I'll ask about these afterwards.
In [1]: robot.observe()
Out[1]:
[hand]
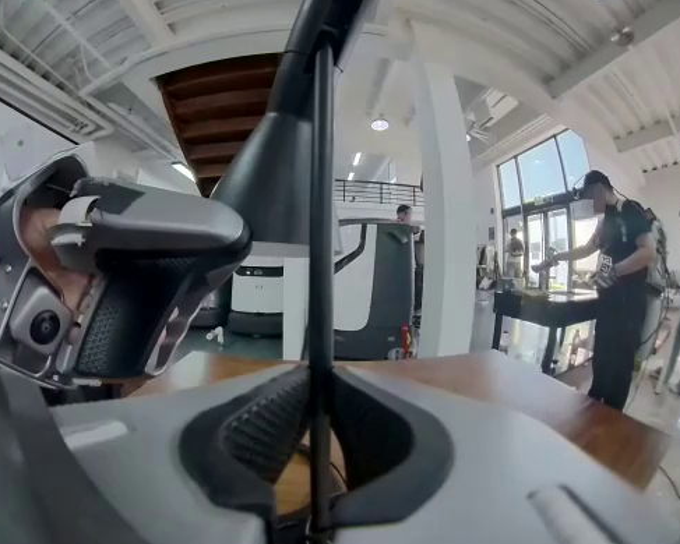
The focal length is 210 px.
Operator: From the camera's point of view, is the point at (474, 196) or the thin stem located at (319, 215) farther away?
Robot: point at (474, 196)
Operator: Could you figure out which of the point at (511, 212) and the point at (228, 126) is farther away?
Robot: point at (511, 212)
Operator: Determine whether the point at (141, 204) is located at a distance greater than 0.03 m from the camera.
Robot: yes
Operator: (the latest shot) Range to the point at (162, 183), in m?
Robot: 2.7
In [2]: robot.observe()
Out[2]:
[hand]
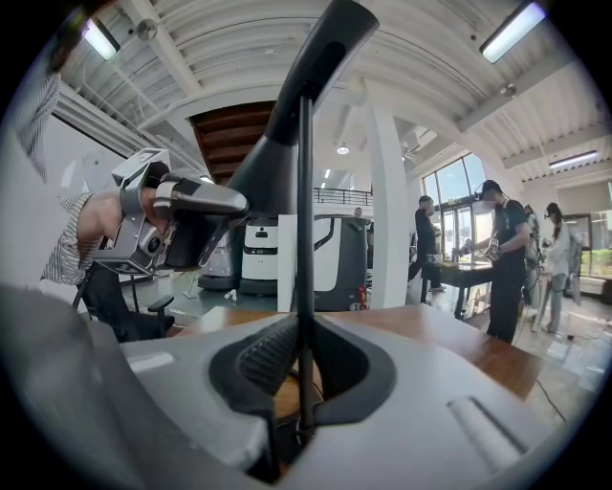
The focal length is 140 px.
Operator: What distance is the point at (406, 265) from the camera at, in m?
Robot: 1.0
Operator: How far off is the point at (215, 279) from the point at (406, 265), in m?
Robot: 2.4
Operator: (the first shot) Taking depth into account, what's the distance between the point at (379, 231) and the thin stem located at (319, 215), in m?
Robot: 1.4
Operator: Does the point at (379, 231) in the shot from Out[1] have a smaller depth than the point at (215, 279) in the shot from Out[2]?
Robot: yes
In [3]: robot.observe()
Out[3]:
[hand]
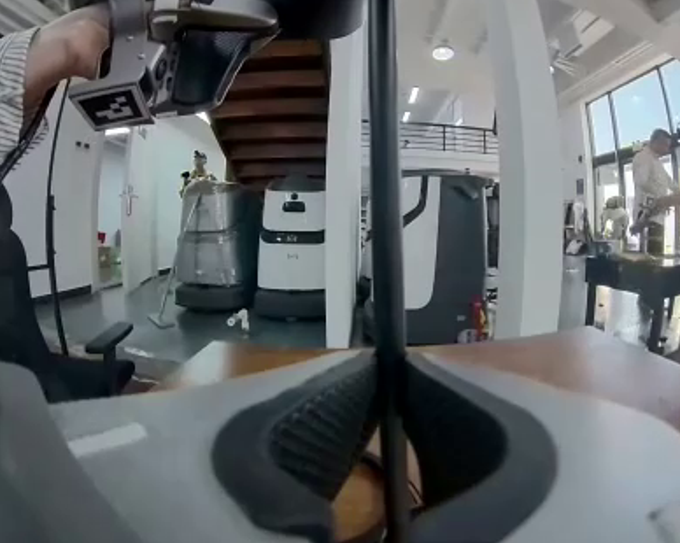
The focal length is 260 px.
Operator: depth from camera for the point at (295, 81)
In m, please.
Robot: 1.9
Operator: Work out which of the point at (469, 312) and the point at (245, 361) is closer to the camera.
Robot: point at (245, 361)
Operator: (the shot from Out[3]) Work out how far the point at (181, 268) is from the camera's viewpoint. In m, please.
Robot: 2.2
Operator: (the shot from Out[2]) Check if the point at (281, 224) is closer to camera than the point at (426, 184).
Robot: yes
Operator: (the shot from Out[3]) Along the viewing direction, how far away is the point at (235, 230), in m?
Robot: 2.2
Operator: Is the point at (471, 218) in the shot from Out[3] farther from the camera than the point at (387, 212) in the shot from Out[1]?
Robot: no
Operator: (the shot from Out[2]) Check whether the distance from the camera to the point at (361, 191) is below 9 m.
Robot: yes
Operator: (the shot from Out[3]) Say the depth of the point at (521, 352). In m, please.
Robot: 0.5
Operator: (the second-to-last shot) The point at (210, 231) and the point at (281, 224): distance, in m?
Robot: 1.1
